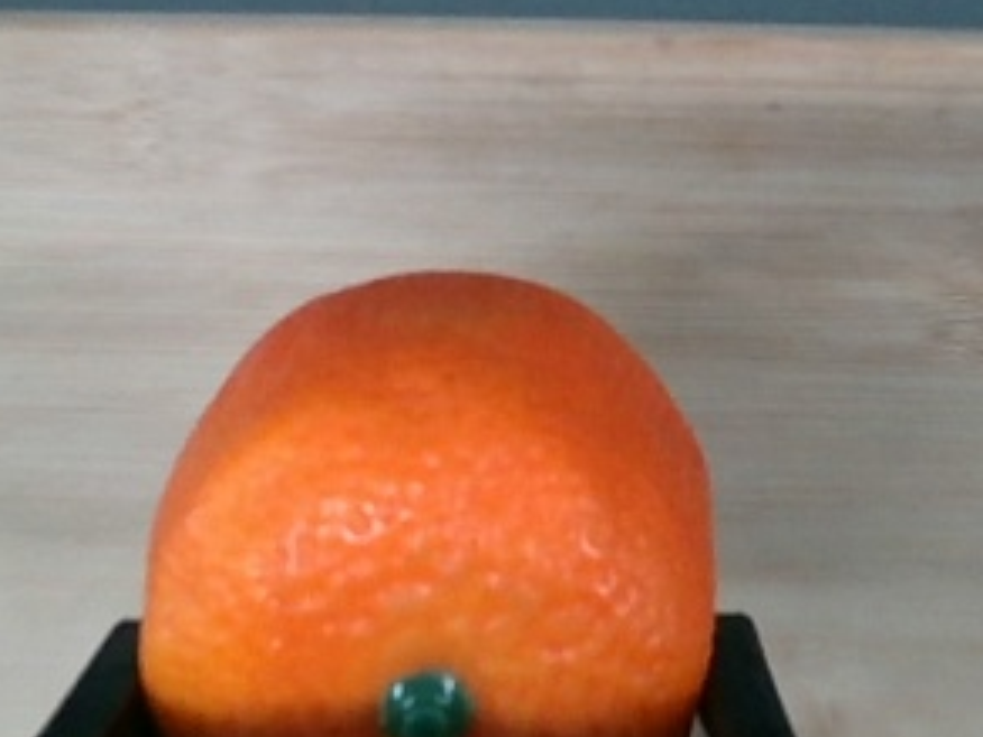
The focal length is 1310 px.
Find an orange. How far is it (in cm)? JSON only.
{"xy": [429, 604], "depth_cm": 12.4}
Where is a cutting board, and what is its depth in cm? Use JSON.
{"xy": [924, 274], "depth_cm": 28.6}
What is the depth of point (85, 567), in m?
0.323
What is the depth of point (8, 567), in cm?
32.5
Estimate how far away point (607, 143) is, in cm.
28.0
